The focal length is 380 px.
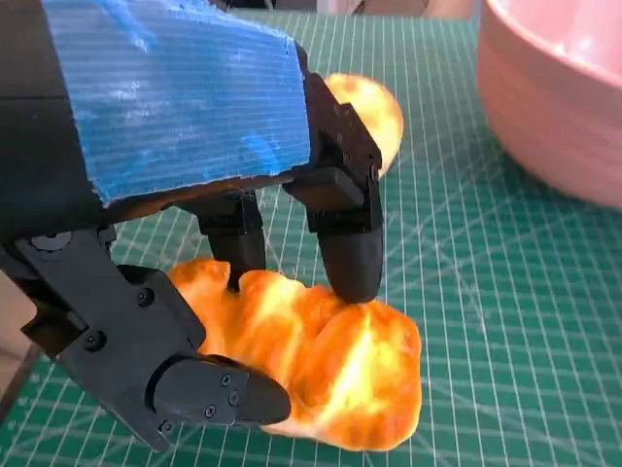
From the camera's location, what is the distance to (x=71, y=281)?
6.6cm

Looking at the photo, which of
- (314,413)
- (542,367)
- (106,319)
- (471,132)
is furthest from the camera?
(471,132)

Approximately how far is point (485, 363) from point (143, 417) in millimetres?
156

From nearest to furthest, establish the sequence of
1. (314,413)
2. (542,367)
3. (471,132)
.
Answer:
(314,413) → (542,367) → (471,132)

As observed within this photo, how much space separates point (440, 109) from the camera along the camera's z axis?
298 mm

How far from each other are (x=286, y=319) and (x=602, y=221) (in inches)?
8.35

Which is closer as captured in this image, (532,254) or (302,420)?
(302,420)

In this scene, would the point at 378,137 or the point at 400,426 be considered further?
the point at 378,137

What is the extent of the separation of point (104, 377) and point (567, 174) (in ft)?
0.740

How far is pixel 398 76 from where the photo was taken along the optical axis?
1.073ft

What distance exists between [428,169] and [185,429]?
207mm

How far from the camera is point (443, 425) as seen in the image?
16.1cm

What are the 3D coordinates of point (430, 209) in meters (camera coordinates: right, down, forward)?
(0.074, -0.016, 0.235)

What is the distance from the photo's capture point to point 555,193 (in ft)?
0.798

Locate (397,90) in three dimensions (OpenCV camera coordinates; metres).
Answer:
(0.072, -0.120, 0.314)

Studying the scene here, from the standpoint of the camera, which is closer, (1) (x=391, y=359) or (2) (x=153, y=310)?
(2) (x=153, y=310)

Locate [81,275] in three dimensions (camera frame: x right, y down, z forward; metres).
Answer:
(-0.041, 0.007, 0.067)

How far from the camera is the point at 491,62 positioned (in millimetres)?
205

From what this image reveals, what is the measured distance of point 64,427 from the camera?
161 millimetres

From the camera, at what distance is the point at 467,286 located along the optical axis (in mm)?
203

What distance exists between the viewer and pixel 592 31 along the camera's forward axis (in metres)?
0.273

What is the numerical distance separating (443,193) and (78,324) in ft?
0.725

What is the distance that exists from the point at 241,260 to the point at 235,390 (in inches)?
2.35
